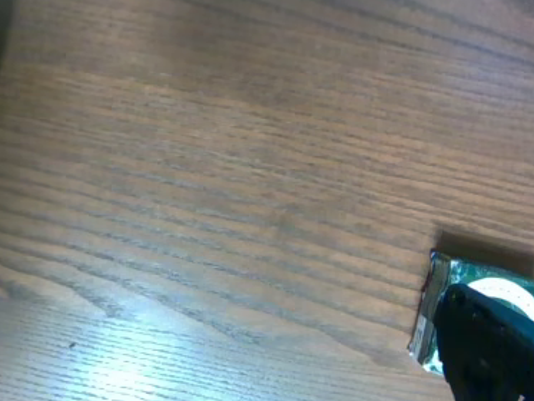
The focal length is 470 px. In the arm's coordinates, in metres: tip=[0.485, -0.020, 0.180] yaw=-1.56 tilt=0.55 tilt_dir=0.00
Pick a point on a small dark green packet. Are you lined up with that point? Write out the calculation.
Small dark green packet: pixel (533, 297)
Going straight down, the gripper lands at: (202, 232)
Gap right in the image ≈ 0.178 m
Gap up in the image ≈ -0.030 m
Image right, in the arm's axes = (cos(yaw), sin(yaw)) = (cos(-1.56), sin(-1.56)) = (0.011, -1.000)
Image up, in the arm's axes = (-sin(yaw), cos(yaw)) = (1.000, 0.011)
Move = gap right * image right + gap up * image up = 0.178 * (0.011, -1.000) + (-0.030) * (1.000, 0.011) = (-0.028, -0.178) m
Goal = tip + move = (0.485, -0.020) + (-0.028, -0.178) = (0.457, -0.198) m
Length of the move = sqrt((-0.028)^2 + (-0.178)^2) = 0.180 m
Lined up (within 0.02 m)? 0.180 >= 0.02, so no
